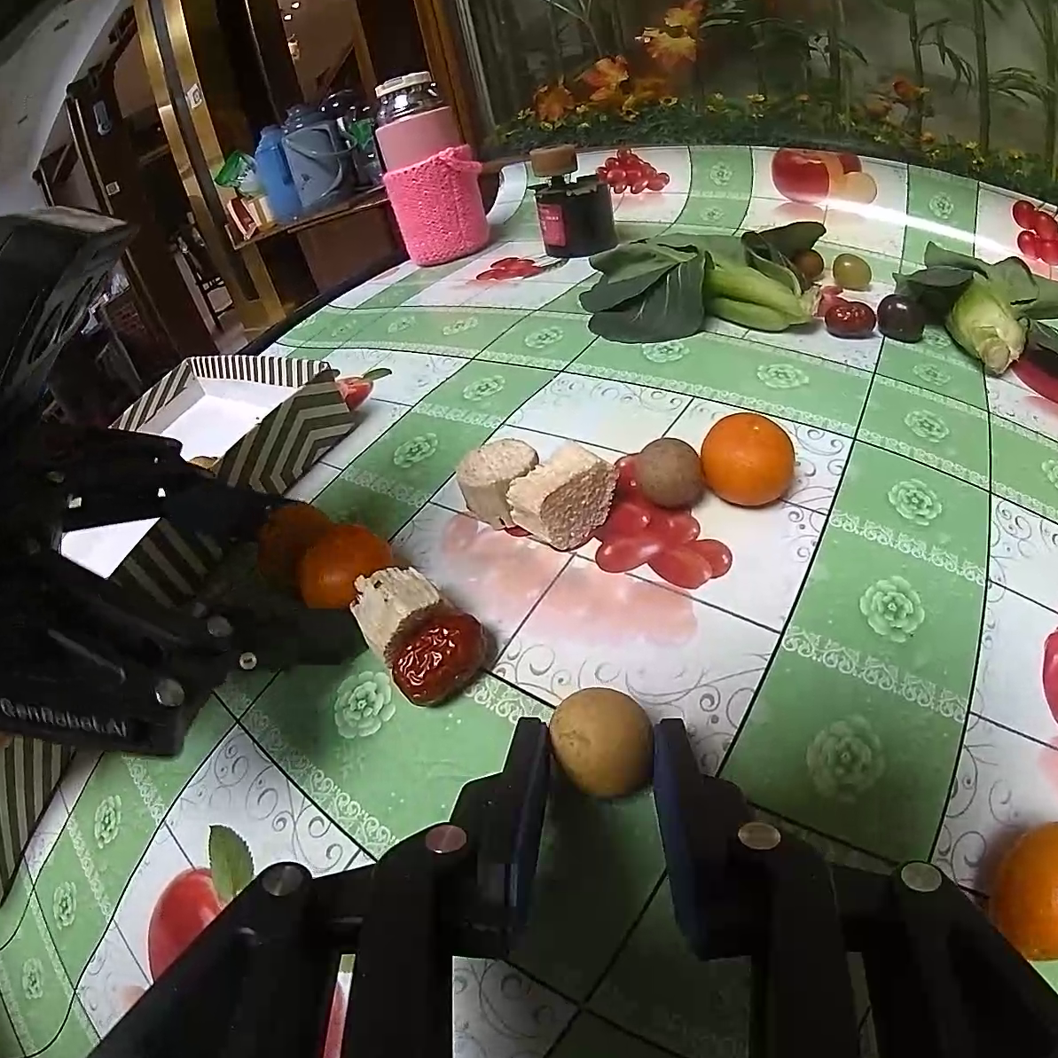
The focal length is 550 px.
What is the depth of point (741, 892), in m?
0.068
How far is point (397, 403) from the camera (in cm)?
24.9
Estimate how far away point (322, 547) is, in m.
0.154
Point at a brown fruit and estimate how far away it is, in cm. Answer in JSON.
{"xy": [600, 741], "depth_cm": 10.9}
